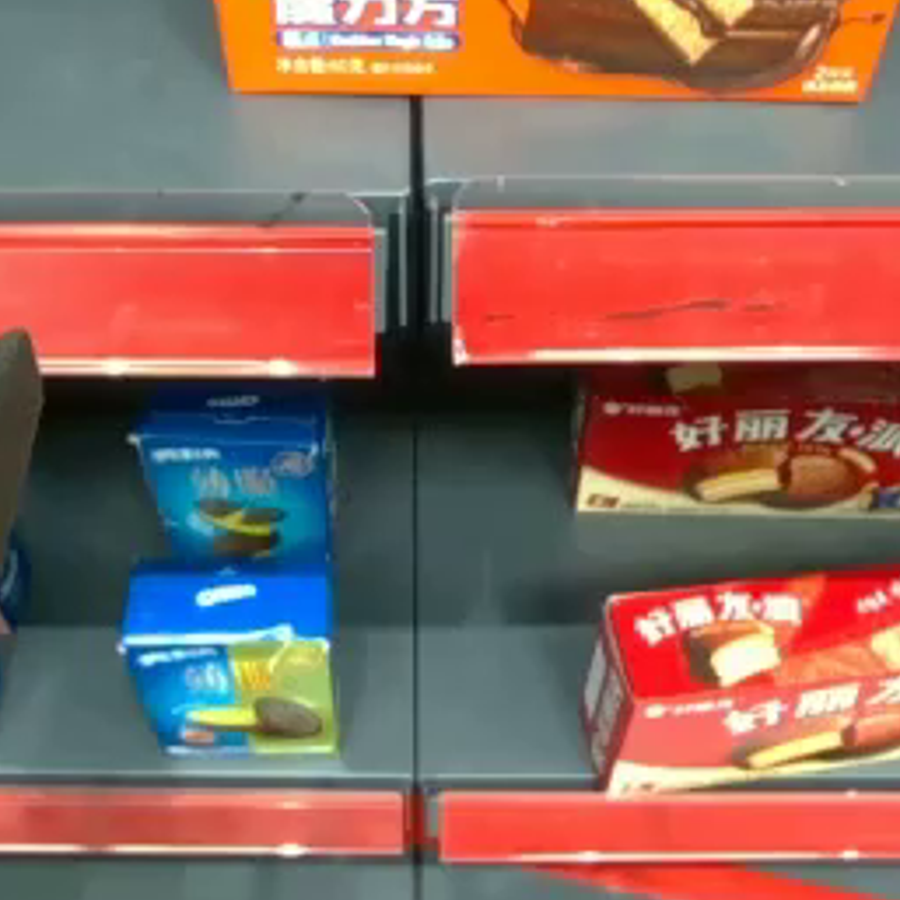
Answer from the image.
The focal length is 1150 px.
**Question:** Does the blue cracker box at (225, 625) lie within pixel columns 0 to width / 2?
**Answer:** Yes

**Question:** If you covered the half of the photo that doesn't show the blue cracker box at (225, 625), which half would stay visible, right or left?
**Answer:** Left

